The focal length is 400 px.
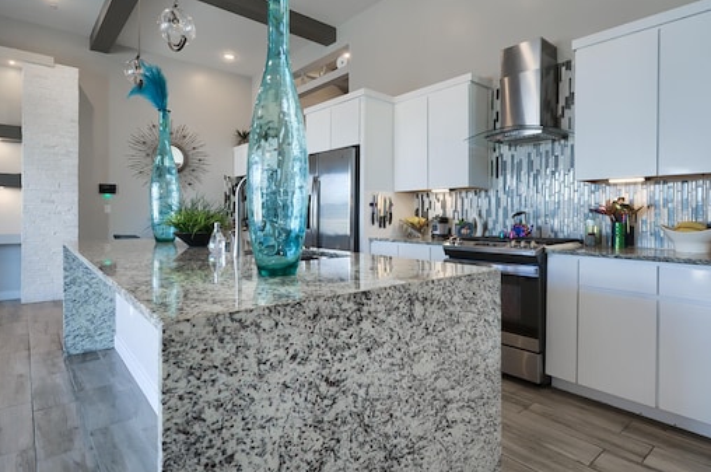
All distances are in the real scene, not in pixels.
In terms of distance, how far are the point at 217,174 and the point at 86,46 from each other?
2.36 meters

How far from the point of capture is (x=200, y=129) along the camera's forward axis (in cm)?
648

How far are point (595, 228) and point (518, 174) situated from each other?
31.4 inches

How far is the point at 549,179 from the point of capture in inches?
119

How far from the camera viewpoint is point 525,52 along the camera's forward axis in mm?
2880

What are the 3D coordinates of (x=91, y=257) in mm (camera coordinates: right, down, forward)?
(-1106, 85, 1763)

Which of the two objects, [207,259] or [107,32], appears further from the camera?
[107,32]

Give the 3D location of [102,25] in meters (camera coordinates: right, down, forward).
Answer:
(-2.94, -2.47, 4.79)

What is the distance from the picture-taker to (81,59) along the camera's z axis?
216 inches

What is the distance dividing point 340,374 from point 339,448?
173mm

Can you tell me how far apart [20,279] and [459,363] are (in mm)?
5889

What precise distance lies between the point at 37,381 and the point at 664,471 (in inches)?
133

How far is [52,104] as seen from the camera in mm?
4909

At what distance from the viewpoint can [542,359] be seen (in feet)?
8.22

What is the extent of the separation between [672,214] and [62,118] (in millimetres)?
6180

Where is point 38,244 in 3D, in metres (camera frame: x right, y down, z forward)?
(-3.69, 0.09, 4.93)

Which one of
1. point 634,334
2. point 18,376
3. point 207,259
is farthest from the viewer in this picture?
point 18,376

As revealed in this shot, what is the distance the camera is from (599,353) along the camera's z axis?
224cm

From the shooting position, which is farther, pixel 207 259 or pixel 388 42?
pixel 388 42

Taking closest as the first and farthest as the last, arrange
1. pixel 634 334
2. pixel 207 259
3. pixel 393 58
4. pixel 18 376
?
pixel 207 259 → pixel 634 334 → pixel 18 376 → pixel 393 58

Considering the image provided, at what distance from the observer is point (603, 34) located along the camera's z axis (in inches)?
94.8

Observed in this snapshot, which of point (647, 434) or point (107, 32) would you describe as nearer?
point (647, 434)

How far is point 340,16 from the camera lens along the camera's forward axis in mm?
4861
